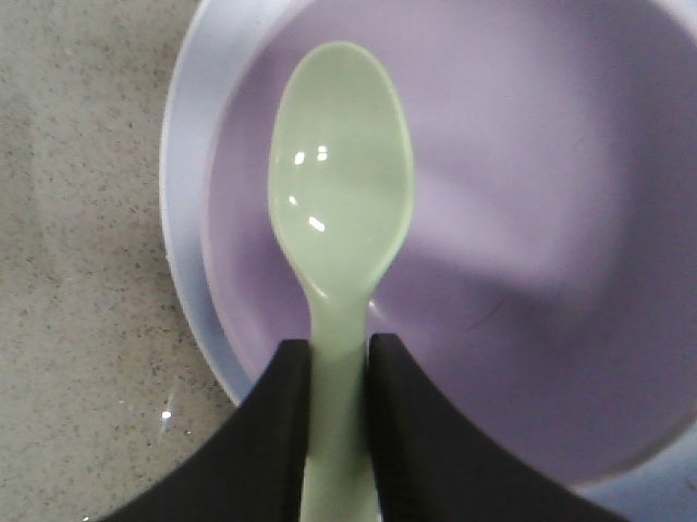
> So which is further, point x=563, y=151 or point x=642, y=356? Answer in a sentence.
In this photo, of point x=563, y=151 and point x=642, y=356, the more distant one is point x=563, y=151.
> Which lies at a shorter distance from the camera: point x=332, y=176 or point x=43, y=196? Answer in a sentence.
Point x=332, y=176 and point x=43, y=196 differ in depth, and the closer of them is point x=332, y=176.
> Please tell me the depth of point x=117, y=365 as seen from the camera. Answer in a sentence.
Seen from the camera, point x=117, y=365 lies at a depth of 0.269 m.
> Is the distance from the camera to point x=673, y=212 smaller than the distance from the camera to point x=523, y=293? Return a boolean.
true
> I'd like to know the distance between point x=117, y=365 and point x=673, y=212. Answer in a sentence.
The estimated distance from point x=673, y=212 to point x=117, y=365 is 0.245 m.
